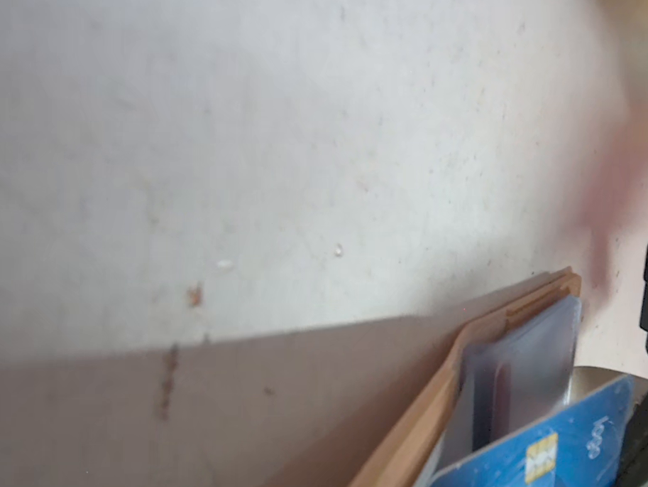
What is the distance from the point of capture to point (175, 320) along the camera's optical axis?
0.222 feet

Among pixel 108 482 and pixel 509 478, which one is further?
pixel 509 478

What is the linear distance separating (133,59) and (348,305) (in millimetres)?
45

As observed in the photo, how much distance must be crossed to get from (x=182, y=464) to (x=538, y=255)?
0.365ft

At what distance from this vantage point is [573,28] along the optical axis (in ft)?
0.422

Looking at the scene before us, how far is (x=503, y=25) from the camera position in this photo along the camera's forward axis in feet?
0.332

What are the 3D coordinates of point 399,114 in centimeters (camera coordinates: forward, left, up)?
(8.5, -1.4, 2.1)

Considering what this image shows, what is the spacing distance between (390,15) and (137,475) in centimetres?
7.3

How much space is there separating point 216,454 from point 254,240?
0.031 m

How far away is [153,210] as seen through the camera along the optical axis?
0.063 m

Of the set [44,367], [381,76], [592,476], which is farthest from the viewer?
[592,476]

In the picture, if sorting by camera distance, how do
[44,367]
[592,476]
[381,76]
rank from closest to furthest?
1. [44,367]
2. [381,76]
3. [592,476]

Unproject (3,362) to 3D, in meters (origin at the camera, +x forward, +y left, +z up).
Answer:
(0.058, 0.031, -0.012)

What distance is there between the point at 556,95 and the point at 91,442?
0.127m

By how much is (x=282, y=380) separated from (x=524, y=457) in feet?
0.172

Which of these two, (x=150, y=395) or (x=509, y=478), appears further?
(x=509, y=478)

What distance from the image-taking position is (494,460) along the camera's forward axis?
0.283ft

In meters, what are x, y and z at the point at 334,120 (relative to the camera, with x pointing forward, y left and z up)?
(0.076, -0.003, 0.017)

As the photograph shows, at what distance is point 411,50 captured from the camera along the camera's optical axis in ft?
0.276

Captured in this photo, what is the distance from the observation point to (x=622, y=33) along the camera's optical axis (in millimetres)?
158

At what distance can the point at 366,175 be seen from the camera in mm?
82

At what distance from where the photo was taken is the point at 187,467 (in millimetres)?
74

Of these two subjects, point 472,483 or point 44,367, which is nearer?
point 44,367
